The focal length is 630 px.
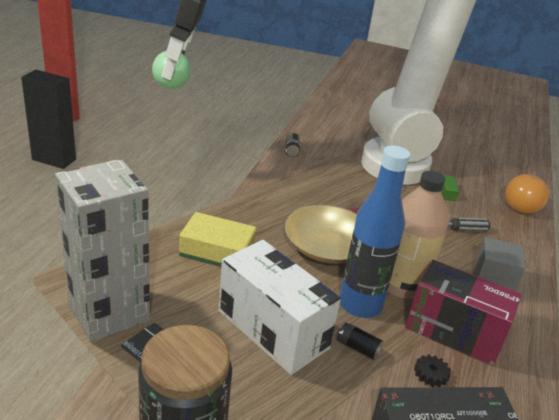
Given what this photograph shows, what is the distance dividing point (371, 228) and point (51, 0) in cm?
226.5

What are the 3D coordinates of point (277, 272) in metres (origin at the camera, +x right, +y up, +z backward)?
(-0.003, -0.074, -0.752)

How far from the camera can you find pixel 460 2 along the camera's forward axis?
0.970 m

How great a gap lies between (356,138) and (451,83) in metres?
0.431

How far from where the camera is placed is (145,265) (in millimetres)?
731

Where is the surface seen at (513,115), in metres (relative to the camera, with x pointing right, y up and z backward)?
(0.524, 0.211, -1.423)

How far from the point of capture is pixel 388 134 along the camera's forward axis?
42.44 inches

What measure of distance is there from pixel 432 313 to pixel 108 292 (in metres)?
0.392

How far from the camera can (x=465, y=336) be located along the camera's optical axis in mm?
781

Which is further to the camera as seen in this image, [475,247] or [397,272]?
[475,247]

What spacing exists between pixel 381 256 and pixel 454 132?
0.636m

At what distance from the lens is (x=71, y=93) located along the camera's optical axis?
2.780 metres

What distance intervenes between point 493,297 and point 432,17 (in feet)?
1.517

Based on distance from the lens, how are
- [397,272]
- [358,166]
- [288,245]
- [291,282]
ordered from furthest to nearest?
[358,166]
[288,245]
[397,272]
[291,282]

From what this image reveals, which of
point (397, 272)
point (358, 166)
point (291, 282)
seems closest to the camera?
point (291, 282)

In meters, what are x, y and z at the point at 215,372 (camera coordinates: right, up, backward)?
(-0.058, -0.146, -0.573)

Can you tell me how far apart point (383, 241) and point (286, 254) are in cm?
20.1

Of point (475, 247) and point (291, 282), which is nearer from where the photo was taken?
point (291, 282)

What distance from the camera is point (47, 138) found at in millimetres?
2466

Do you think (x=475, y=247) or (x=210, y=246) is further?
(x=475, y=247)

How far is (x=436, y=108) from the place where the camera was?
55.63 inches

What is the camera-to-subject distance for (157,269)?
0.863 m

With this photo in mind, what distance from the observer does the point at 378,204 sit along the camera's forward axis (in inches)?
29.36
